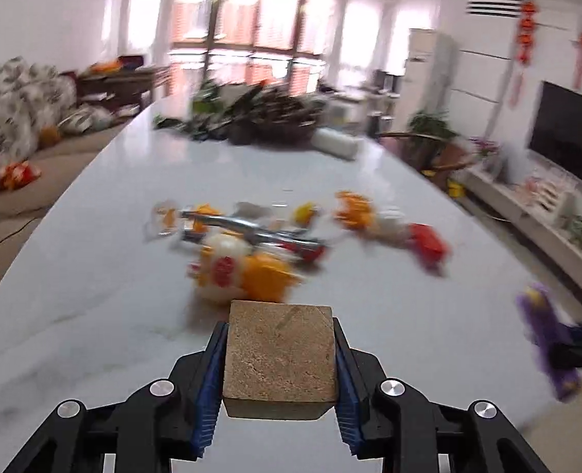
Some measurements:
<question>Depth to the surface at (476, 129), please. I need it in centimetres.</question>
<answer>Looks like 285.2 cm.</answer>
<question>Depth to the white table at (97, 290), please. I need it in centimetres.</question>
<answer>Looks like 27.2 cm.</answer>
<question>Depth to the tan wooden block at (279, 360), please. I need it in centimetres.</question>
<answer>Looks like 8.9 cm.</answer>
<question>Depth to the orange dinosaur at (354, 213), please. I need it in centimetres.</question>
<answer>Looks like 46.0 cm.</answer>
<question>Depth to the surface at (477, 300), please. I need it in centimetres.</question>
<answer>Looks like 36.6 cm.</answer>
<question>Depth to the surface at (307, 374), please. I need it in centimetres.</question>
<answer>Looks like 8.7 cm.</answer>
